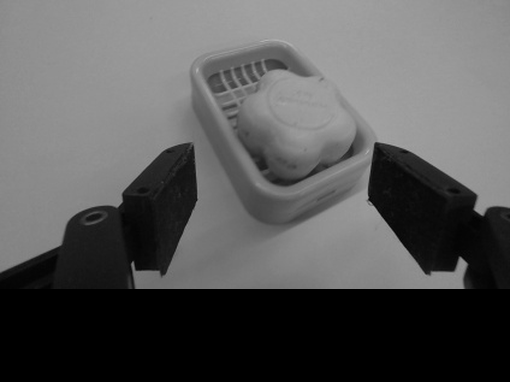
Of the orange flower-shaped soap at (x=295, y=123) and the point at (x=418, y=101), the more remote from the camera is the point at (x=418, y=101).
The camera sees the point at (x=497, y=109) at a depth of 23.1 centimeters.
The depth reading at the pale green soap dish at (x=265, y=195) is 13.1 centimeters.
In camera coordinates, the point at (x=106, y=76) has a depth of 20.9 centimeters.
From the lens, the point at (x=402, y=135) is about 20.2 centimeters away.
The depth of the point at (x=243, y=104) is 14.8 centimeters.
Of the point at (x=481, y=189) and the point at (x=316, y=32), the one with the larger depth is the point at (x=316, y=32).
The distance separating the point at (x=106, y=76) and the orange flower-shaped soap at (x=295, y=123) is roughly 16.3 centimeters.
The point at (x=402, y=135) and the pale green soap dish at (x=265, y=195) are 13.5 centimeters apart.
